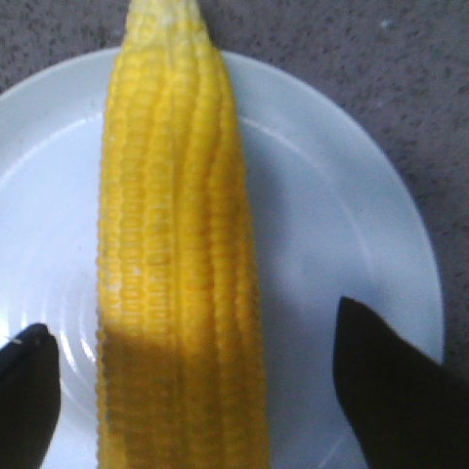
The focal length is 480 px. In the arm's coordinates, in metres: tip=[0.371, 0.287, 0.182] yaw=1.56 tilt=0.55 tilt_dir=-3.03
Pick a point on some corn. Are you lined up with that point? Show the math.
Corn: at (175, 244)
Where the gripper would land: (204, 352)
Offset right in the picture: about -0.006 m
Offset up in the picture: about 0.028 m
Picture right, in the arm's axes = (cos(yaw), sin(yaw)) = (cos(1.56), sin(1.56)) = (0.011, 1.000)
Picture up, in the arm's axes = (-sin(yaw), cos(yaw)) = (-1.000, 0.011)
Move = offset right * picture right + offset up * picture up = -0.006 * (0.011, 1.000) + 0.028 * (-1.000, 0.011) = (-0.028, -0.006) m
Goal = tip + move = (0.371, 0.287) + (-0.028, -0.006) = (0.343, 0.281) m
Distance to move = sqrt((-0.028)^2 + (-0.006)^2) = 0.029 m
Lined up (within 0.02 m)? 0.029 >= 0.02, so no
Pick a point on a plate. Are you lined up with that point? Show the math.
Plate: at (8, 224)
Where the gripper would land: (204, 352)
Offset right in the picture: about -0.073 m
Offset up in the picture: about 0.044 m
Picture right, in the arm's axes = (cos(yaw), sin(yaw)) = (cos(1.56), sin(1.56)) = (0.011, 1.000)
Picture up, in the arm's axes = (-sin(yaw), cos(yaw)) = (-1.000, 0.011)
Move = offset right * picture right + offset up * picture up = -0.073 * (0.011, 1.000) + 0.044 * (-1.000, 0.011) = (-0.045, -0.073) m
Goal = tip + move = (0.371, 0.287) + (-0.045, -0.073) = (0.326, 0.214) m
Distance to move = sqrt((-0.045)^2 + (-0.073)^2) = 0.086 m
Lined up (within 0.02 m)? 0.086 >= 0.02, so no
